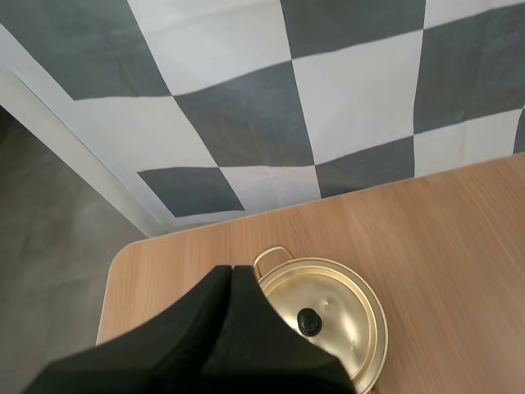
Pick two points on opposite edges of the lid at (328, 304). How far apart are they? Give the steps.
Physical size ≈ 15.8 cm
Edge pixels: (285, 262), (384, 360)
Apparent size = √((384 − 285)² + (360 − 262)²) = 139 px
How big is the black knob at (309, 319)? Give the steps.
Physical size ≈ 3.0 cm
Edge pixels: (309, 308), (309, 336)
Apparent size = 336 − 308 = 28 px
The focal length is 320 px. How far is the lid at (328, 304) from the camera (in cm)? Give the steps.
Depth = focal length × physical size ÷ apparent size = 320 × 15.8 ÷ 139 = 36.4 cm
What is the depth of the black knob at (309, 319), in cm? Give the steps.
Depth = focal length × physical size ÷ apparent size = 320 × 3.0 ÷ 28 = 34.3 cm
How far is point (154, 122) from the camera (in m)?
0.459
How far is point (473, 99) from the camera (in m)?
0.447
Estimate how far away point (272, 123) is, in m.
0.454
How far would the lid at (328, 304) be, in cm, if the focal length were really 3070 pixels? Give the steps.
Depth = focal length × physical size ÷ apparent size = 3070 × 15.8 ÷ 139 = 349.0 cm
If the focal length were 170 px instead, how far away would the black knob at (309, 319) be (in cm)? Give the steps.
Depth = focal length × physical size ÷ apparent size = 170 × 3.0 ÷ 28 = 18.2 cm
